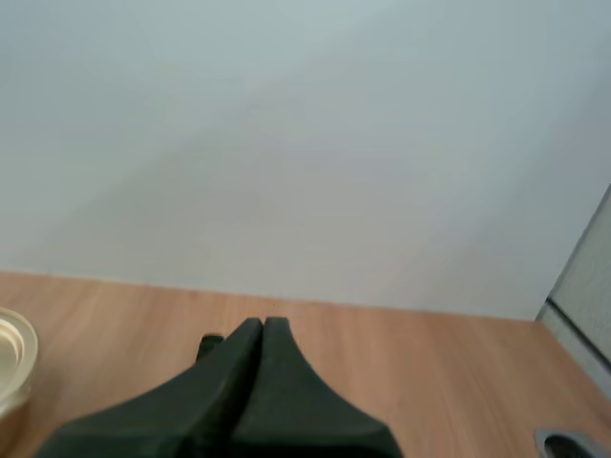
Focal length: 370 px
Query: What's the length of the vector from the point at (388, 135) to the point at (163, 353) (cm)? No need to be exact. Don't use digits.
Result: thirty-seven centimetres
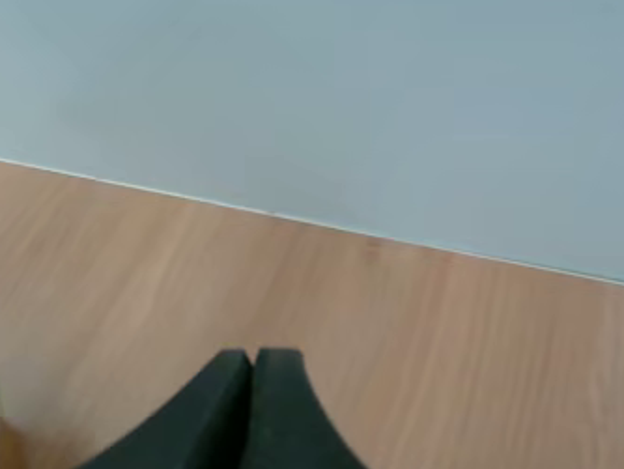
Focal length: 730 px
Query: What's the length of the vector from the point at (540, 314) to the point at (266, 322) (cm)? No need to be exact. Don't use digits.
Result: fifteen centimetres
